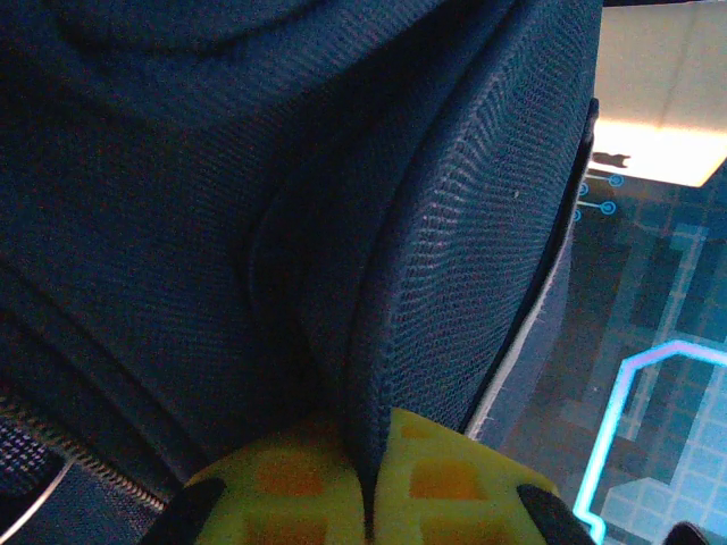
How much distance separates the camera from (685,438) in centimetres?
57.2

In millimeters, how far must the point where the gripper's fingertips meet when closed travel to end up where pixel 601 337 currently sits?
621

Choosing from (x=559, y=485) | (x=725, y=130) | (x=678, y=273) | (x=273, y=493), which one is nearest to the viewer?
(x=273, y=493)

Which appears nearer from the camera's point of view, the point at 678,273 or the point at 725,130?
the point at 725,130

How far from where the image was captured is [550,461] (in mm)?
660

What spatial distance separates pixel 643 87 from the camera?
37.7cm

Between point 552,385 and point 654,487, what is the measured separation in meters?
0.180

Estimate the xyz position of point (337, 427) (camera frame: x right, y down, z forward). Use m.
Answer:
(-0.005, 0.029, 0.081)

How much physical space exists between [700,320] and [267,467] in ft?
2.164

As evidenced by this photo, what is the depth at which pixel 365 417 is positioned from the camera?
0.217 feet

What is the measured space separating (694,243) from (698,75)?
0.272 meters

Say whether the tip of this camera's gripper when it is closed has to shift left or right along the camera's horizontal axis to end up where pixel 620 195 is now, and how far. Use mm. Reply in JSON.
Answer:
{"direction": "right", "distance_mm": 344}

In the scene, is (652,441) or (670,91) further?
(652,441)

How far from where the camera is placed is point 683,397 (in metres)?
0.570

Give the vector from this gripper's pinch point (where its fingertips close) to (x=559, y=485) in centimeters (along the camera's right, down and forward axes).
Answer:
(29.2, 28.6, 56.3)

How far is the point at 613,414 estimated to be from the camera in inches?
24.15

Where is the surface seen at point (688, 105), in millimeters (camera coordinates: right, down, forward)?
(269, -138, 361)

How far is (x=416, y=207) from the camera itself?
69mm

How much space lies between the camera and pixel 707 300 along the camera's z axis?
1.803 feet

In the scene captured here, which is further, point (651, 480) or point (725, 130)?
point (651, 480)

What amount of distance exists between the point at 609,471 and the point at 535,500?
697 mm

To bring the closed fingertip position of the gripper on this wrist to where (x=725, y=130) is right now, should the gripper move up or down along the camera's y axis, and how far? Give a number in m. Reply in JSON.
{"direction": "up", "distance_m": 0.148}

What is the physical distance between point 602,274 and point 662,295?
0.076 meters

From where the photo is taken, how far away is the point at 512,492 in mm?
60

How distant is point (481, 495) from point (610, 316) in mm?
636

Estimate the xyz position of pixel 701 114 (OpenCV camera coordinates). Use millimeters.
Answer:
(276, -129, 357)

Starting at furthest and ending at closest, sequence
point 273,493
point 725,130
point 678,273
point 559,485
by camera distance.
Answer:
point 559,485 > point 678,273 > point 725,130 > point 273,493
